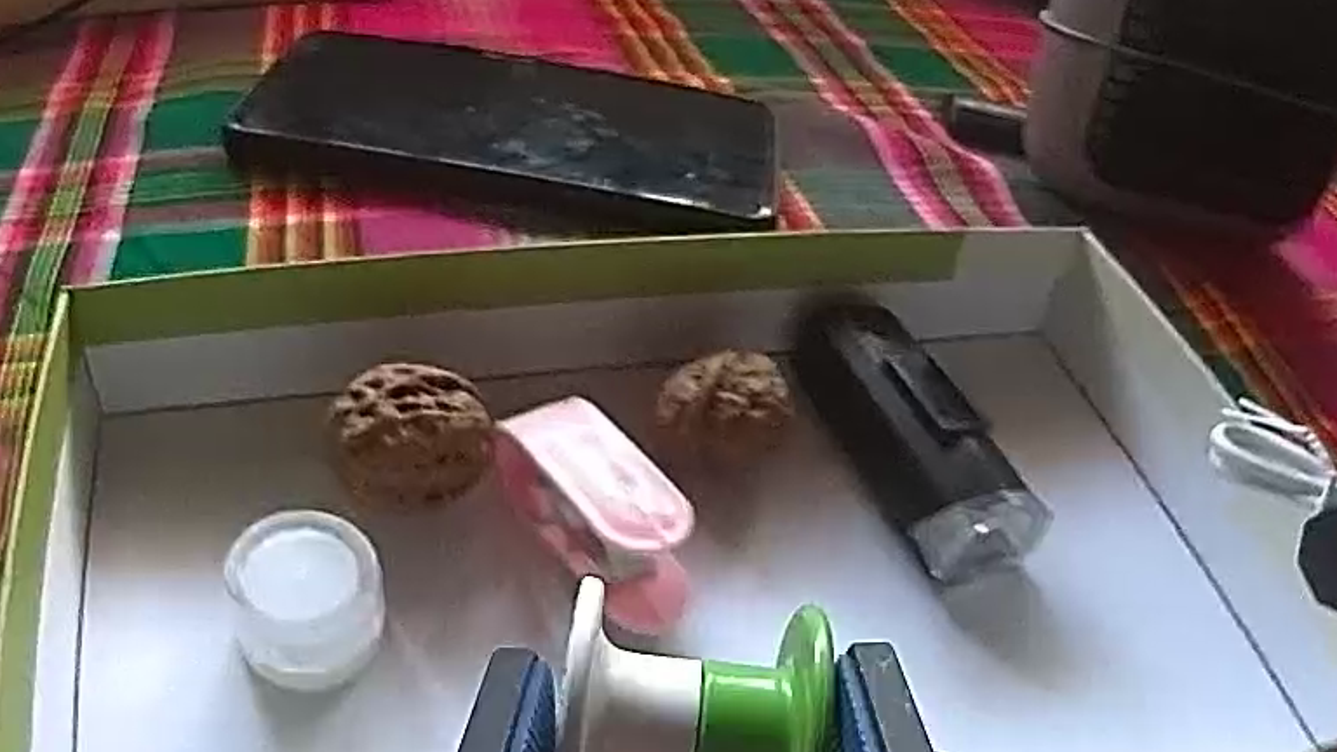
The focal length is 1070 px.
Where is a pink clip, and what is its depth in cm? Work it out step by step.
Position in the image: (585, 488)
Edge pixels: (519, 414), (685, 599)
Span in the image = √((685 - 519)² + (599 - 414)²) = 249 px
Physical span ≈ 4.6 cm
Distance from the camera = focal length · physical span / span in the image = 1070 · 4.6 / 249 = 19.8 cm
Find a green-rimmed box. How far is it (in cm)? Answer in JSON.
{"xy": [1156, 678], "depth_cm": 20.3}
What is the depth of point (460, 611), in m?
0.19
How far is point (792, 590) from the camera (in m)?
0.21
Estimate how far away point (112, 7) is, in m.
0.35
